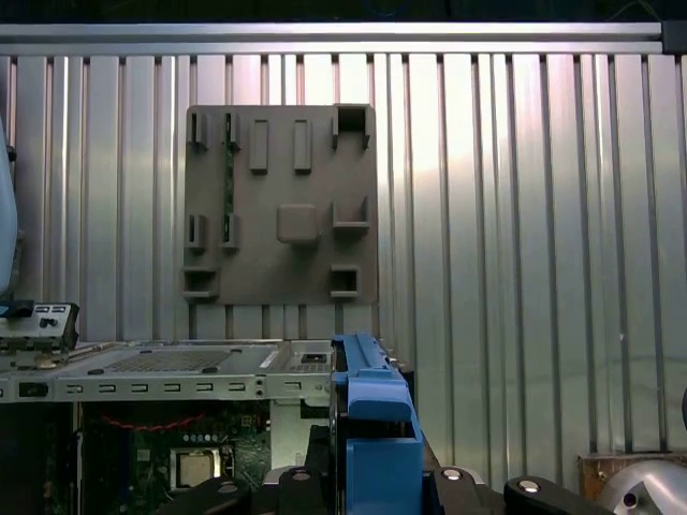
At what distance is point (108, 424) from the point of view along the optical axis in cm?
41.5

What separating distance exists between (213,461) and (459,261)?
334mm

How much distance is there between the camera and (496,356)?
1.518 feet

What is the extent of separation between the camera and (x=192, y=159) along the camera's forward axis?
1.490 ft

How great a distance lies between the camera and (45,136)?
1.513 feet

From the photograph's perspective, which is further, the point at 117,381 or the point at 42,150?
the point at 42,150

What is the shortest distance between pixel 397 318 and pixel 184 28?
0.400 metres

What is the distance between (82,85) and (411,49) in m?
0.369

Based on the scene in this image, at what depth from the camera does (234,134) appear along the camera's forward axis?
0.441m

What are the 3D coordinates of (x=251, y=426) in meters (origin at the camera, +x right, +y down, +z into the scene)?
(-0.094, 0.167, 0.433)

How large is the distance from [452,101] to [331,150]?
0.494 ft

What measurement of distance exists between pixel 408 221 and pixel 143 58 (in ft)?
1.137

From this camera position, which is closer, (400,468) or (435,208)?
(400,468)

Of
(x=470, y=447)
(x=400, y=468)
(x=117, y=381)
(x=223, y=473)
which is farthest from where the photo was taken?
(x=470, y=447)

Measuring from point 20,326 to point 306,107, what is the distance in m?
0.331

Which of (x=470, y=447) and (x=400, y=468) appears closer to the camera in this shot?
(x=400, y=468)

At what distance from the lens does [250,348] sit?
15.57 inches

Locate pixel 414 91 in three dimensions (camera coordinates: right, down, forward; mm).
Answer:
(80, -193, 476)

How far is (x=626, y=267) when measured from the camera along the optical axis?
1.549 feet

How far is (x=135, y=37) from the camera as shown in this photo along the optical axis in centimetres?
46.8

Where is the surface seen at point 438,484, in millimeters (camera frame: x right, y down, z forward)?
(23, 55, 104)

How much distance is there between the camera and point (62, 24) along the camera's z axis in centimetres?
46.7

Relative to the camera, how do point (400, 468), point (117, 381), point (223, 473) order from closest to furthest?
point (400, 468), point (117, 381), point (223, 473)
